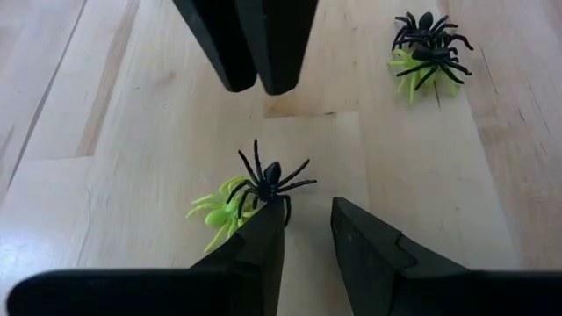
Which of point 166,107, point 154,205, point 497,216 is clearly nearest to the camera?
point 497,216

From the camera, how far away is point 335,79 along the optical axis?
0.444 feet

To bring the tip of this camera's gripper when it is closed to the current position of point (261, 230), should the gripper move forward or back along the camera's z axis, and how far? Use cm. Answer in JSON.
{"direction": "back", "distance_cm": 3.3}

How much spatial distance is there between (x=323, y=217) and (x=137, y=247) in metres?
0.078

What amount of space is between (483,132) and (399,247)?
0.077 meters

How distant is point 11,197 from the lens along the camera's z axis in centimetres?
13.9

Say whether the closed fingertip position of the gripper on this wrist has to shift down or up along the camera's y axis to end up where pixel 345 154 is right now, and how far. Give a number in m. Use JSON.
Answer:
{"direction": "up", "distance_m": 0.022}

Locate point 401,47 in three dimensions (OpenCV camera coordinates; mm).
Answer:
(56, -53, 133)

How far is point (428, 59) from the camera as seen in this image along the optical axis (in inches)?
4.82

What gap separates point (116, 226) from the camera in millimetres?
123

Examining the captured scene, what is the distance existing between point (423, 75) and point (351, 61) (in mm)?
34

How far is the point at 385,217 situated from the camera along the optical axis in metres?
0.106

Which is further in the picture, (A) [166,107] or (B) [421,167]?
(A) [166,107]

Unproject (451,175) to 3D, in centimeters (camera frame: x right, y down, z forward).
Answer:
(6.4, 0.6, 10.8)

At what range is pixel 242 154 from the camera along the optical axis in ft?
0.415

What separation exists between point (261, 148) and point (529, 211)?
0.103 meters

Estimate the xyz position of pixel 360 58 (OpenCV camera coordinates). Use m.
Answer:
(0.037, -0.050, 0.138)

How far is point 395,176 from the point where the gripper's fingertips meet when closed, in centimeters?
3.6

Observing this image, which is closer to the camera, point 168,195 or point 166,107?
point 168,195

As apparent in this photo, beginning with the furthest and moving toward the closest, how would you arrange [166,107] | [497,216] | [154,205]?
[166,107], [154,205], [497,216]

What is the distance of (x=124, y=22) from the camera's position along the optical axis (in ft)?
0.593

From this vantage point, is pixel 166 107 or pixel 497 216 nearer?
pixel 497 216

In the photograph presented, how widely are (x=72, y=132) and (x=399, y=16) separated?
18.2cm

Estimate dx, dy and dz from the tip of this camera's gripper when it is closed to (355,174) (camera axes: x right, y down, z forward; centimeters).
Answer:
(1.9, -1.4, 0.5)

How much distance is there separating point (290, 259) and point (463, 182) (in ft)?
0.234

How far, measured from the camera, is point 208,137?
0.134 metres

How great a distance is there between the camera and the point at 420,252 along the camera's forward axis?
65 mm
